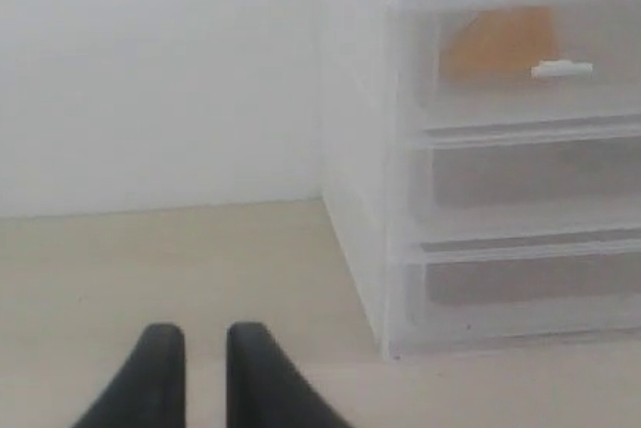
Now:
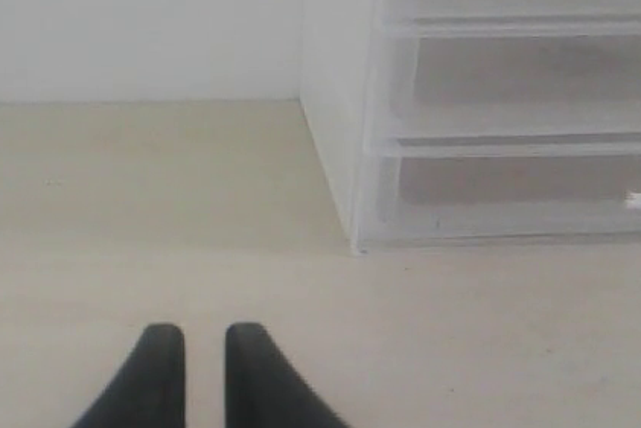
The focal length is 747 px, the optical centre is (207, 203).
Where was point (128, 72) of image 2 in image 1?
[153, 181]
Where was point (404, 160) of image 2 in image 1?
[428, 266]
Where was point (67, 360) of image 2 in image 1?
out of view
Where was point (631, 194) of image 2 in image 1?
out of view
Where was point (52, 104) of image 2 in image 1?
[81, 215]
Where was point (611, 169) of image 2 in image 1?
[638, 265]
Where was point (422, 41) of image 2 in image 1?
[436, 151]
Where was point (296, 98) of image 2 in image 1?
[318, 198]
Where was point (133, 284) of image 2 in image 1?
hidden
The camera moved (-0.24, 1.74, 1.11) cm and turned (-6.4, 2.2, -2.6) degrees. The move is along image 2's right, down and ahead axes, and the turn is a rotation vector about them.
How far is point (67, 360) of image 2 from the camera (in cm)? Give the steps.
Match in image 1: out of view, so can't triangulate
Depth by eye ≈ 39.1 cm
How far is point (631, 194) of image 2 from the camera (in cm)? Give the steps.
Match in image 1: out of view, so can't triangulate
Depth by eye ≈ 46.4 cm
